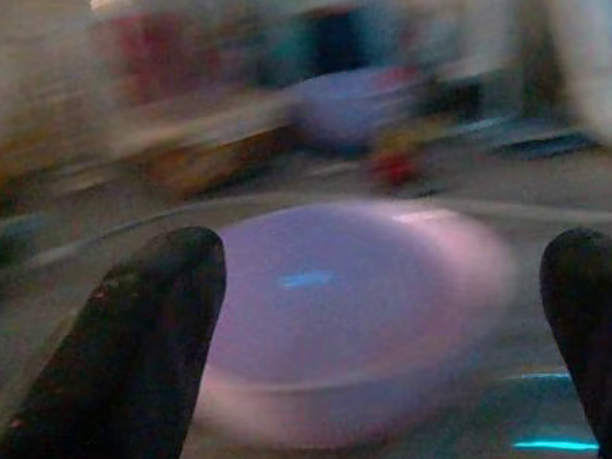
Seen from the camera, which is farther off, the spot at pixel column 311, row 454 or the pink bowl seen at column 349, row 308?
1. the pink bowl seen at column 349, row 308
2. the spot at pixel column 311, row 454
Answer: 1.
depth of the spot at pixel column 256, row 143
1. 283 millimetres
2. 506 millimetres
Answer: 2.
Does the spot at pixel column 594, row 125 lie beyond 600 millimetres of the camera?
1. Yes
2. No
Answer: 2.
